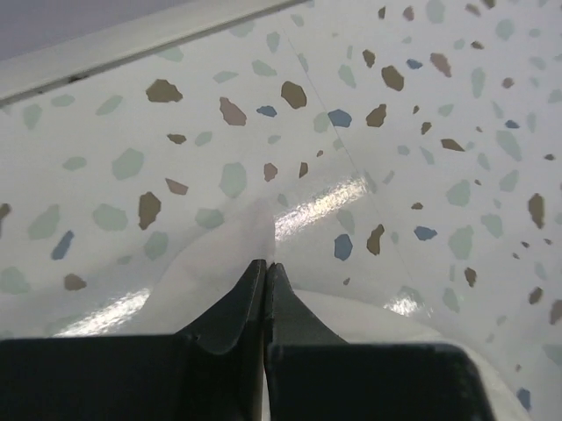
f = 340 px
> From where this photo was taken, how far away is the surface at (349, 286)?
8.1 in
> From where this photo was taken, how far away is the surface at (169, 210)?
7.5 in
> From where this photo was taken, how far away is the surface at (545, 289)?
9.2 in
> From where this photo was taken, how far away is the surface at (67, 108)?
7.3 in
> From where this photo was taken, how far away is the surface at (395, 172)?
8.7 in
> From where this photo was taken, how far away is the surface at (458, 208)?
8.9 in
